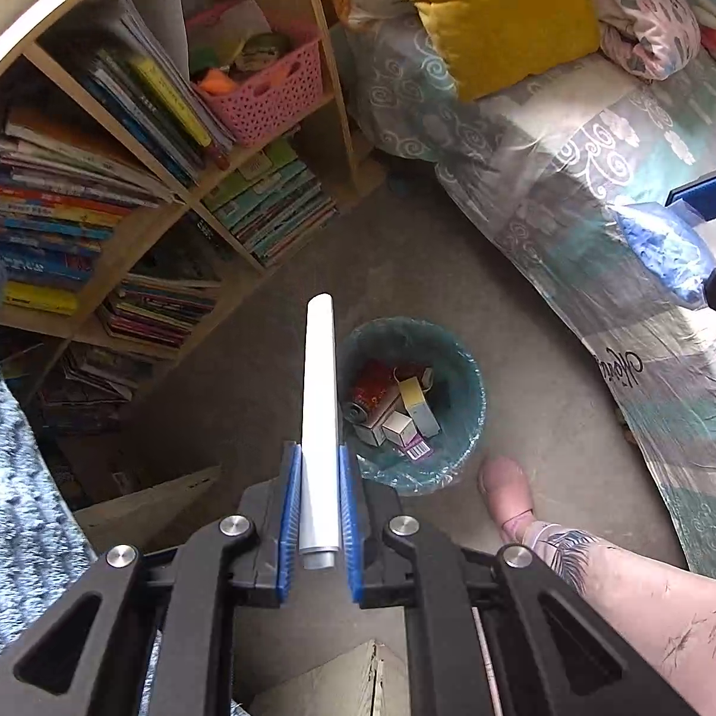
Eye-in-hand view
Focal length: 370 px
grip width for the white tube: 0.5 inches
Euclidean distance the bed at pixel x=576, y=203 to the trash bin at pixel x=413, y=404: 16.4 inches
